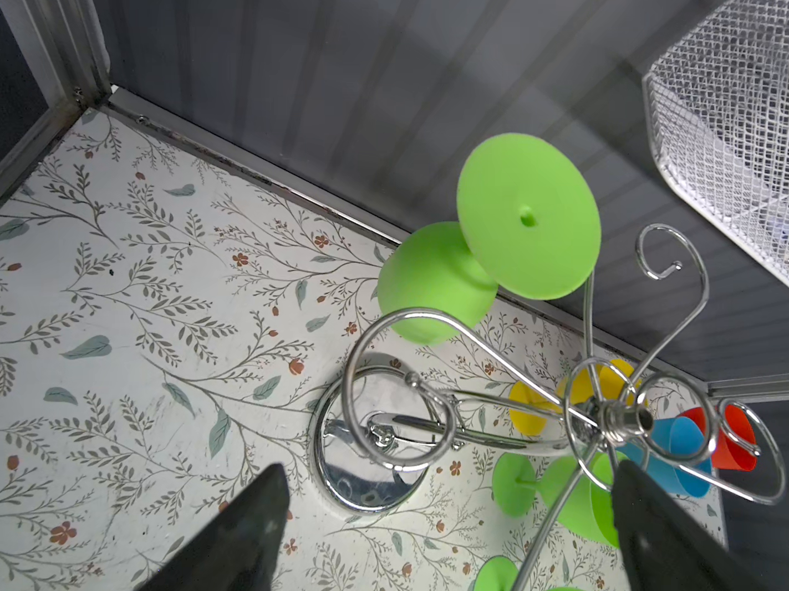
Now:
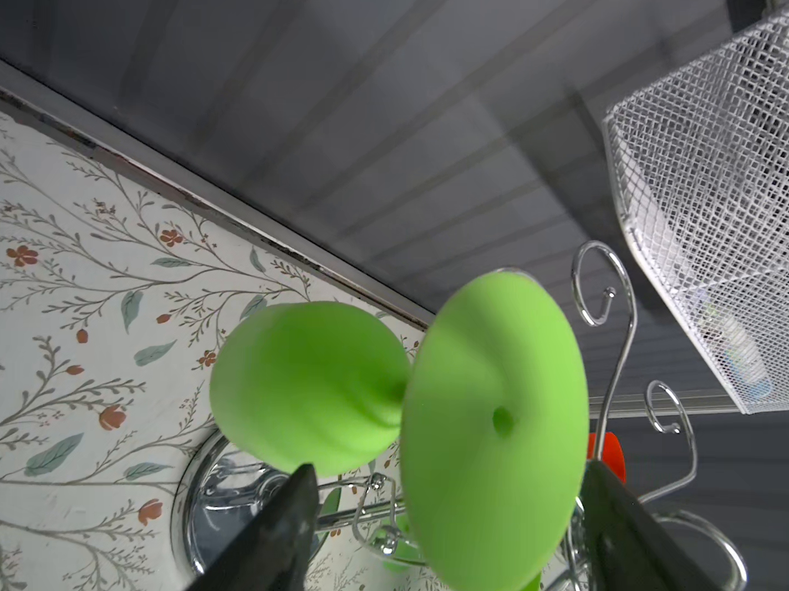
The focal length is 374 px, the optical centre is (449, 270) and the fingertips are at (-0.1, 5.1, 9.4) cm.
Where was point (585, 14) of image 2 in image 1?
out of view
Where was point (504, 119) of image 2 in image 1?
[564, 100]
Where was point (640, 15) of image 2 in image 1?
out of view
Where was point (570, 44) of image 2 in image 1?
[609, 20]
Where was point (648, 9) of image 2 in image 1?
out of view
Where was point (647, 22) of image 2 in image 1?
out of view
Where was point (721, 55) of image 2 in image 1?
out of view
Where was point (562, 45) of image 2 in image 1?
[602, 23]
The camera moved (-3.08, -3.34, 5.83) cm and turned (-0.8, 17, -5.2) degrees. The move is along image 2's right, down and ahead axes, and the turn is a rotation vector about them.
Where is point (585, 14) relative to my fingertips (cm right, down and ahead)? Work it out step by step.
Same point in image 1: out of view, so can't triangulate
Depth by eye ≈ 23.1 cm
Right of the camera ≈ 8.4 cm
Down from the camera ≈ -14.9 cm
Offset = (right, down, depth) - fingertips = (8.4, -14.9, 23.1) - (-0.1, 5.1, 9.4) = (8.5, -20.0, 13.7) cm
Would closing now pinch that exact spot? no
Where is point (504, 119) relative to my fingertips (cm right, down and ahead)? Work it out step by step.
Same point in image 1: (564, 100)
Lens distortion: small
Without the rotation = (564, 100) rotated by (0.8, -17, 5.2) degrees = (464, 108)
Disparity in x = 464 - 504 = -40 px
Pixels from centre = 464 - 449 = 15 px
Depth = (focal length * move right - pixels from centre * move ahead) / disparity = (374 * (-3.08) - 15 * 5.83) / (-40) = (-1151.92 - 87.45) / (-40) = -1239.37 / (-40) = 31.0 cm
Right of the camera ≈ 4.6 cm
Down from the camera ≈ -11.7 cm
Offset = (right, down, depth) - fingertips = (4.6, -11.7, 31.0) - (-0.1, 5.1, 9.4) = (4.7, -16.8, 21.6) cm
Would closing now pinch that exact spot? no
